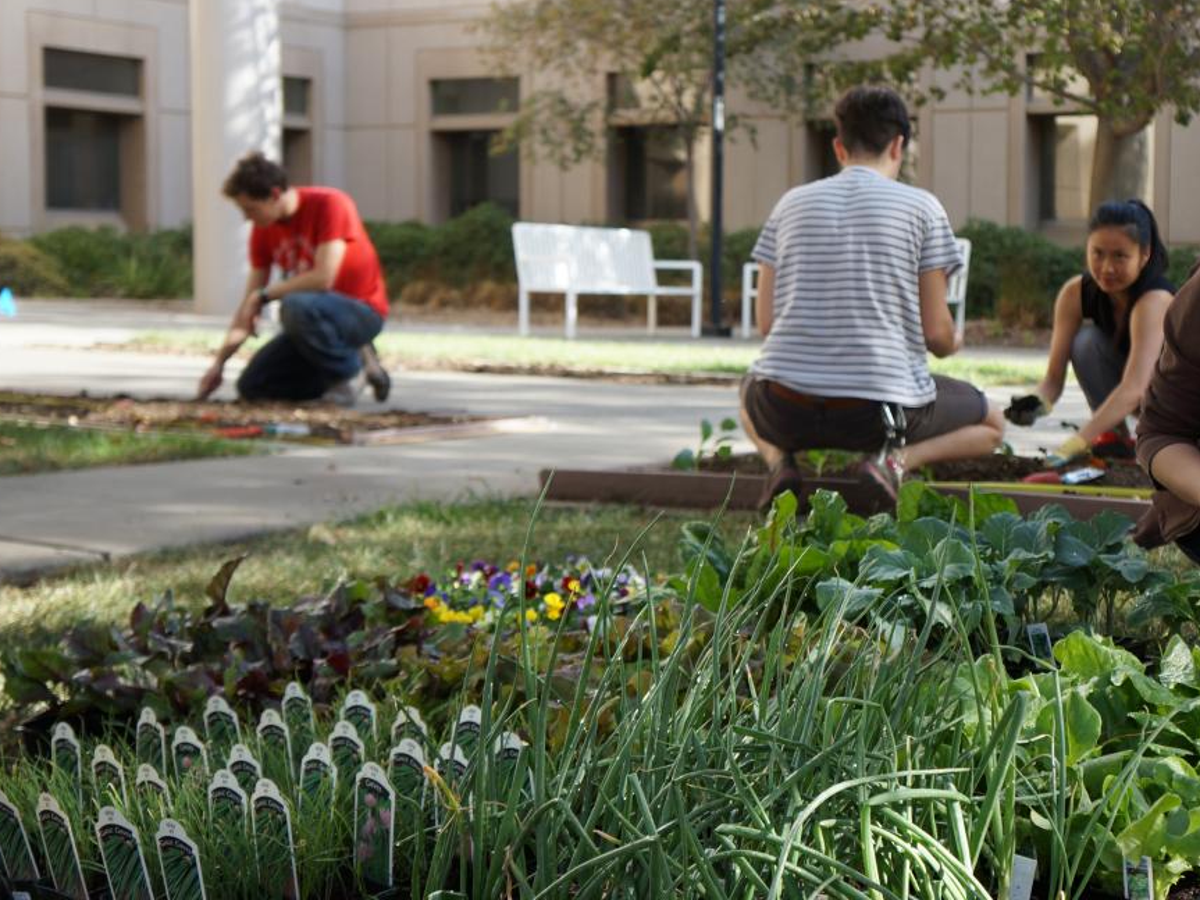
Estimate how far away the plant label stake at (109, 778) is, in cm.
243.8
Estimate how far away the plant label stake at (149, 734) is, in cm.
268.8
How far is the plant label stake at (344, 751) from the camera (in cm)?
234.8
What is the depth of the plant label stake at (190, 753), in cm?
245.9
